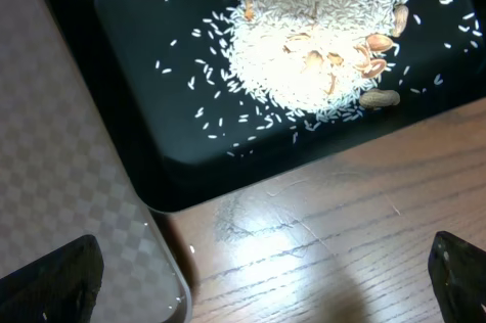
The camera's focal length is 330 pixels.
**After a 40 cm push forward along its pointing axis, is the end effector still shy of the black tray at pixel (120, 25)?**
No

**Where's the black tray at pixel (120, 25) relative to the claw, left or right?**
Left

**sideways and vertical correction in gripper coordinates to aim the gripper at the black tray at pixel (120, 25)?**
Left 10.7 cm and up 4.8 cm

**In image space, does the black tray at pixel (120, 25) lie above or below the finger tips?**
Above

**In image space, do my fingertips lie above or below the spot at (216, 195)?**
Below

